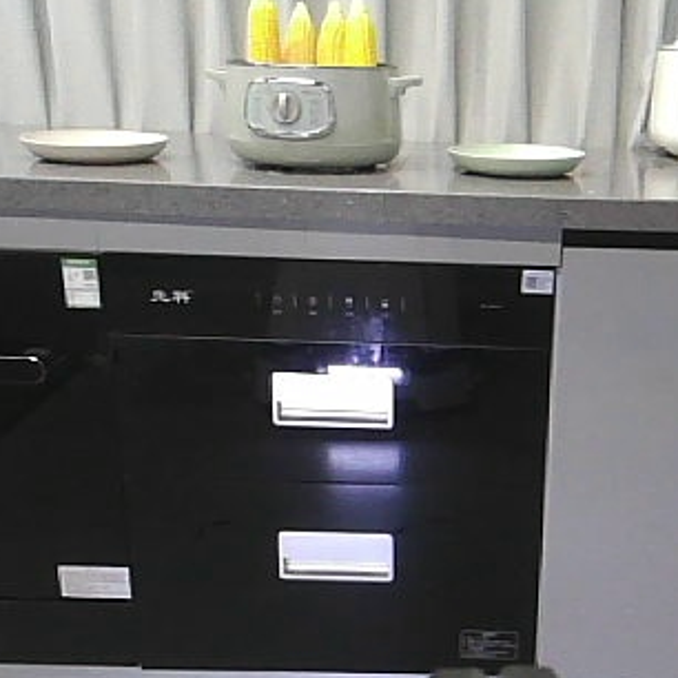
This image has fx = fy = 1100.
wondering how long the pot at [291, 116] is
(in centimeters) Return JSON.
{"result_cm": 23.5}
